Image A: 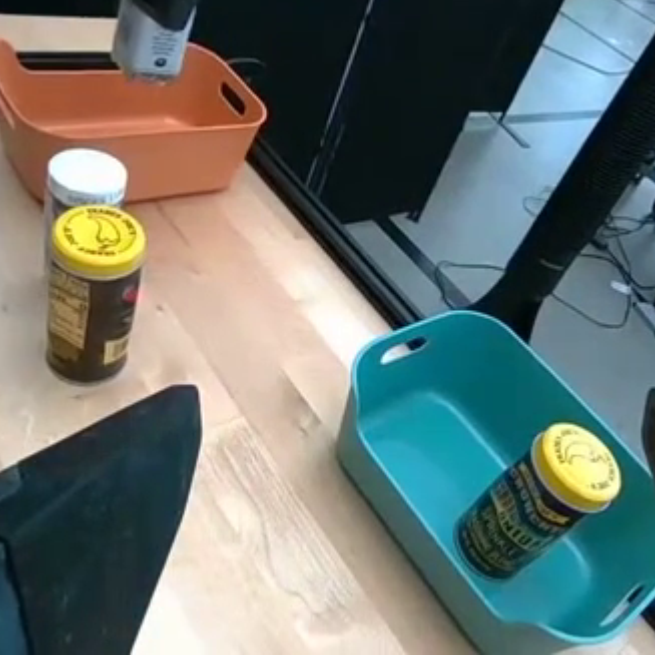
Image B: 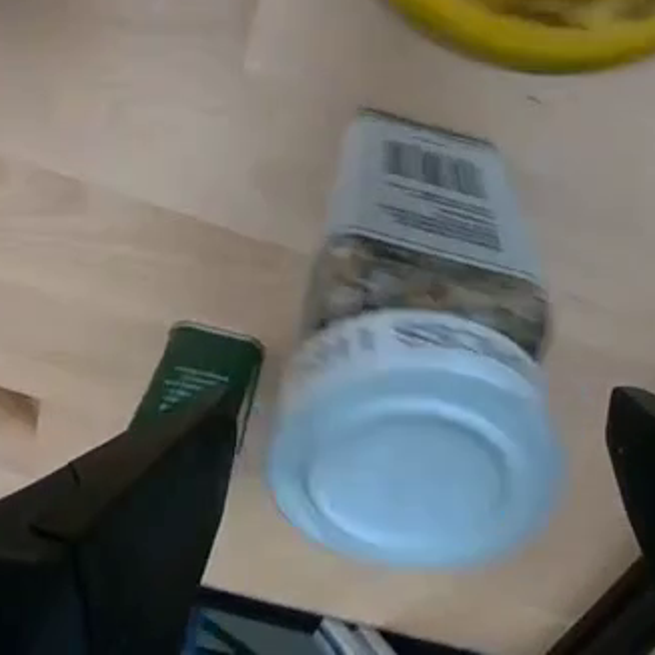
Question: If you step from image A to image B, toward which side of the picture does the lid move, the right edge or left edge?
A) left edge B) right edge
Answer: B) right edge

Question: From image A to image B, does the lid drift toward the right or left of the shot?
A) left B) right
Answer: B) right

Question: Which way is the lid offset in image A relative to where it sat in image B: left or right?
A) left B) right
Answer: A) left

